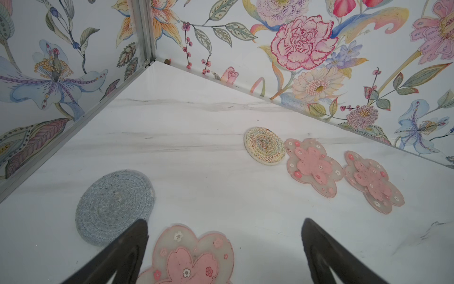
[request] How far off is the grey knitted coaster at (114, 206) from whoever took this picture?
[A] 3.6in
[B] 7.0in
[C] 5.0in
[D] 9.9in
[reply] D
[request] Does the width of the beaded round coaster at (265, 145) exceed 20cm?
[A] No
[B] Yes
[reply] A
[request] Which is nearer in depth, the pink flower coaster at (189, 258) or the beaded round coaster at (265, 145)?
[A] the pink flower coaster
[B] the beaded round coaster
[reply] A
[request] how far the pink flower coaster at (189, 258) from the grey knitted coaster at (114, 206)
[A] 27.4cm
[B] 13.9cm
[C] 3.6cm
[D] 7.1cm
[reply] B
